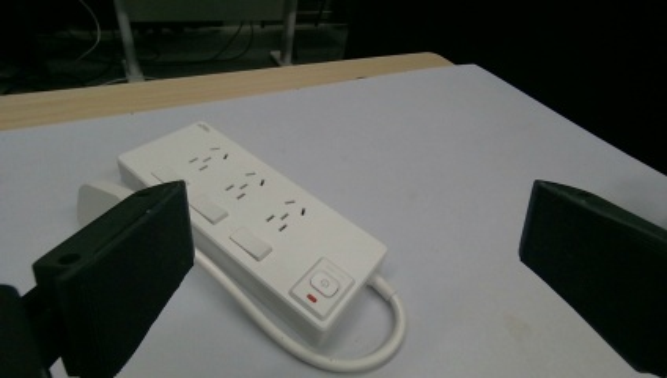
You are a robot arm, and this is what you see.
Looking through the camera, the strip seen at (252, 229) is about 24.7 centimeters away.
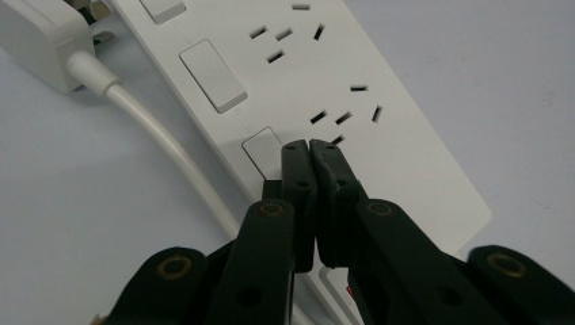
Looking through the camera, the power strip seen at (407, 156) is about 12.7 centimeters away.
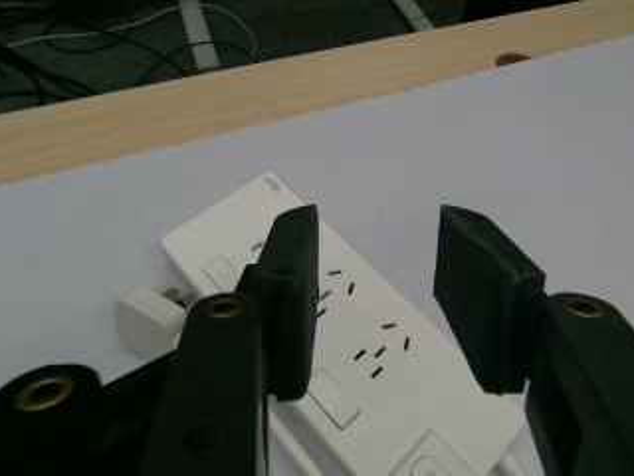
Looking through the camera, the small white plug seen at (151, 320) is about 22.3 centimeters away.
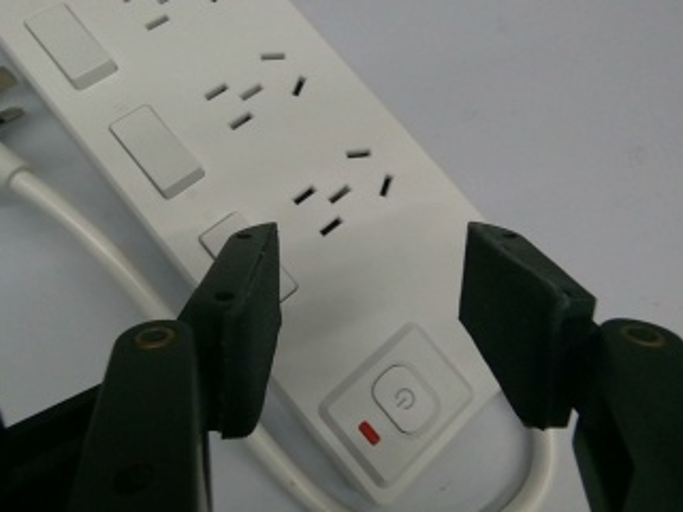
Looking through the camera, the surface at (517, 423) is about 16.0 centimeters away.
